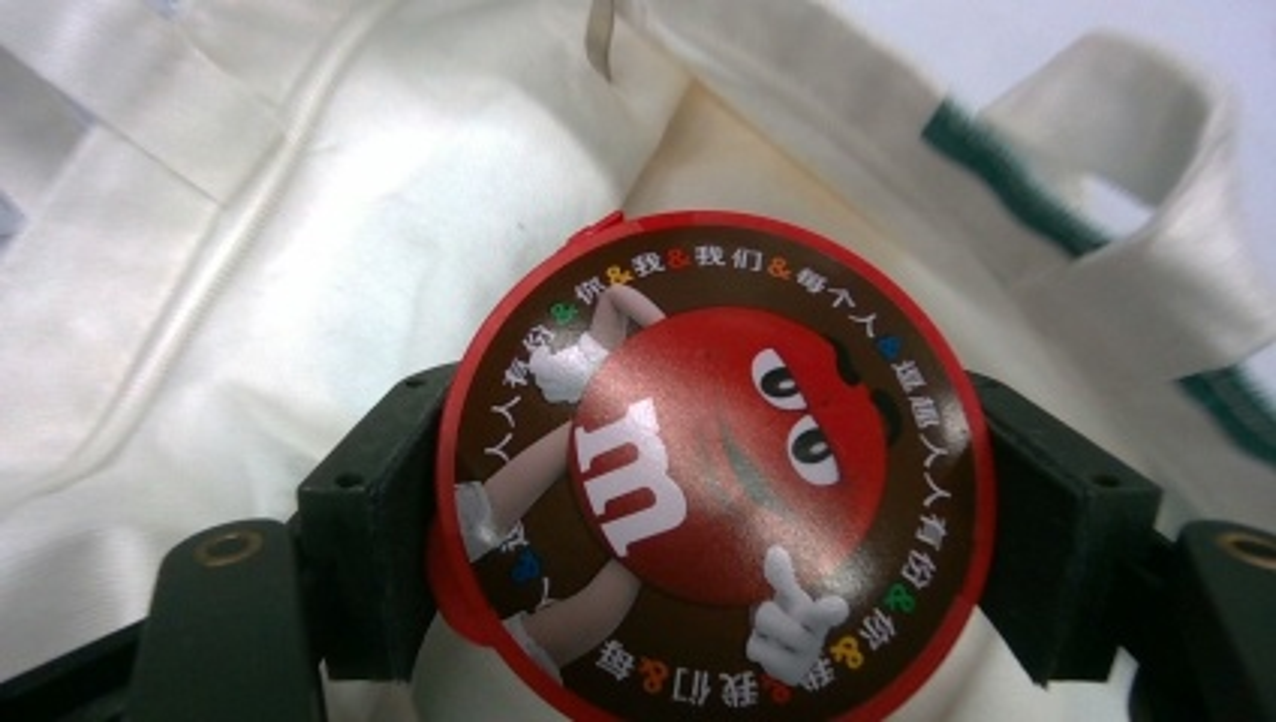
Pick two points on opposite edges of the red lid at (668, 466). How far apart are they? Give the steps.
Real size ≈ 5.4 cm
Endpoints: (440, 466), (988, 466)
Size in the image = 988 − 440 = 548 px
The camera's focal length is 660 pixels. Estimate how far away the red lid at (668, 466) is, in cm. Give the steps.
Distance = focal length × real size ÷ size in the image = 660 × 5.4 ÷ 548 = 6.5 cm
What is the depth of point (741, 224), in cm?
7.1
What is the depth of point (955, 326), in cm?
16.9
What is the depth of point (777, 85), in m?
0.130
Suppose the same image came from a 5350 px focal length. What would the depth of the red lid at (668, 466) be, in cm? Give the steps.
Distance = focal length × real size ÷ size in the image = 5350 × 5.4 ÷ 548 = 52.7 cm
